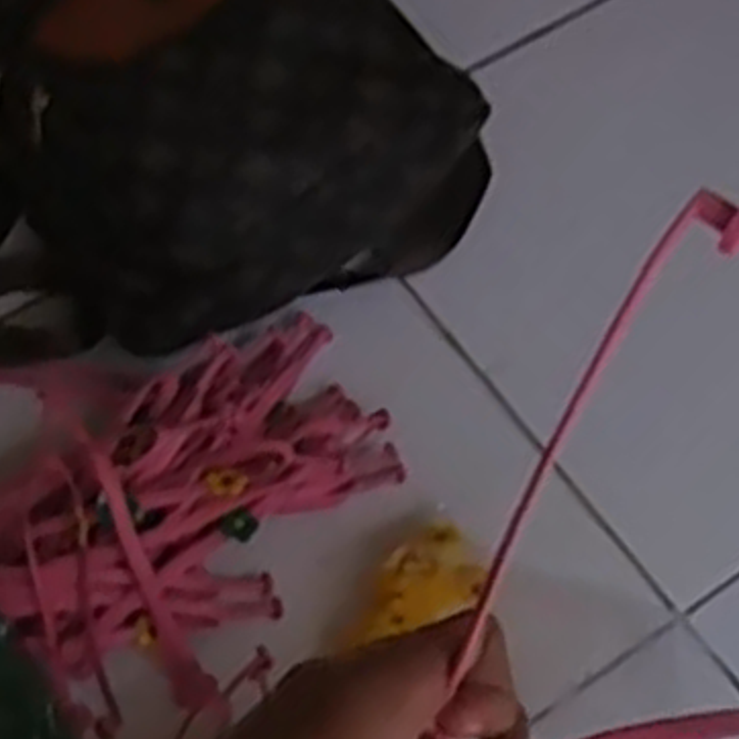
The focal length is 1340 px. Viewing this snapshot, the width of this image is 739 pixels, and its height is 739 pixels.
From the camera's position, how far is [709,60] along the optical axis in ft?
3.172

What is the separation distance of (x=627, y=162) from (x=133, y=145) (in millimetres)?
348

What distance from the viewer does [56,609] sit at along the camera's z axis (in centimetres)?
72.2

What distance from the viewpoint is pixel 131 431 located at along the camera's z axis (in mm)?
751

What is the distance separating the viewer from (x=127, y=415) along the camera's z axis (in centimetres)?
76.0

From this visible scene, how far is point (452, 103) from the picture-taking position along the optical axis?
0.804 meters

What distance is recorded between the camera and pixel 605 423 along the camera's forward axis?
2.758ft

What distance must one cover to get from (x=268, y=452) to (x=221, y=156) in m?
0.167

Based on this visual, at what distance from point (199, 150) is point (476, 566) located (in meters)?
0.286

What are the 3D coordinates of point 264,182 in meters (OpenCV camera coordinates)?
(-0.060, -0.104, 0.757)

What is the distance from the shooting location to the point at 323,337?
851mm

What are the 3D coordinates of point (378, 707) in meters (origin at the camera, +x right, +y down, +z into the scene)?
(0.002, 0.076, 0.299)

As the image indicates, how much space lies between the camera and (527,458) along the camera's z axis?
83.4 centimetres

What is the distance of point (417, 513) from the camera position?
2.627ft

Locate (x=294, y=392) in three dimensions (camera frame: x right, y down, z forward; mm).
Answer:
(-47, 15, 829)

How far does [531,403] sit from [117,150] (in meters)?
0.298

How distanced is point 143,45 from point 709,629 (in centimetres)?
46.9
